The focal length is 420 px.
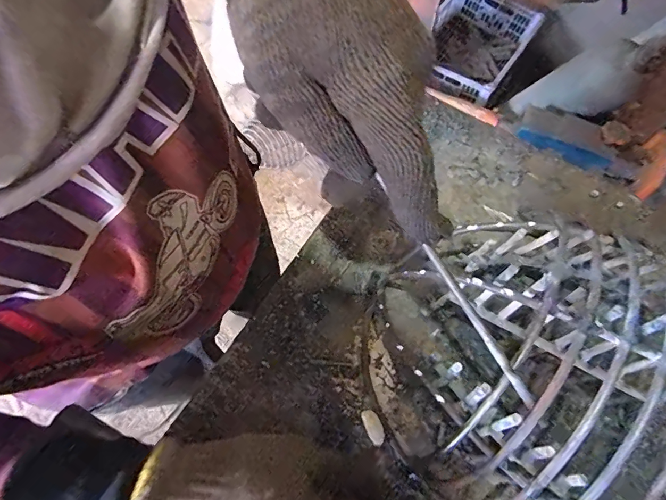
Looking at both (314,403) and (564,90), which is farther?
(564,90)

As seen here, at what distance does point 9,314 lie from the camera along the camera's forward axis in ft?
0.778

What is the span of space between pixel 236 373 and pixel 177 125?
185mm

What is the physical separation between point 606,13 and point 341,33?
1.678 m

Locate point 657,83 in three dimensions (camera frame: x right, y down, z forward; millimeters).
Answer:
(746, -382, 964)

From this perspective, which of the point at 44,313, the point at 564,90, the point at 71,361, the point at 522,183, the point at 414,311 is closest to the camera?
the point at 44,313

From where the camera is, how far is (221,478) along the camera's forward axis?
201mm

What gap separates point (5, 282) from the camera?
19.3cm

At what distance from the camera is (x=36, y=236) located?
0.662 ft

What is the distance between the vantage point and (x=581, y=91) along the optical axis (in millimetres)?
1043

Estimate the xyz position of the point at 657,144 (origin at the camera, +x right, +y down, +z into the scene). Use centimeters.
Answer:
(79.4, -25.8, 102.6)

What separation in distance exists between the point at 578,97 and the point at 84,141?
3.889 ft

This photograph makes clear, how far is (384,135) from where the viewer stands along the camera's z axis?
0.178 meters

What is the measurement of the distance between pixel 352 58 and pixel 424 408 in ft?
0.841

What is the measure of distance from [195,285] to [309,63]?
0.591 ft

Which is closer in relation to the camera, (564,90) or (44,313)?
(44,313)

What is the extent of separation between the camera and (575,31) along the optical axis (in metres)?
1.492

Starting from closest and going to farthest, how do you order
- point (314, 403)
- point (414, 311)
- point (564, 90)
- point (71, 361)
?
1. point (71, 361)
2. point (314, 403)
3. point (414, 311)
4. point (564, 90)

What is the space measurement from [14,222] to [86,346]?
4.22 inches

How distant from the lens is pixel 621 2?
4.386 ft

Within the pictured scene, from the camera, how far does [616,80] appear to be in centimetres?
96.9

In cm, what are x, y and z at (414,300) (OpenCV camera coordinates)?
(6.8, 4.2, 35.1)

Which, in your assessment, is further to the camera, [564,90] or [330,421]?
[564,90]
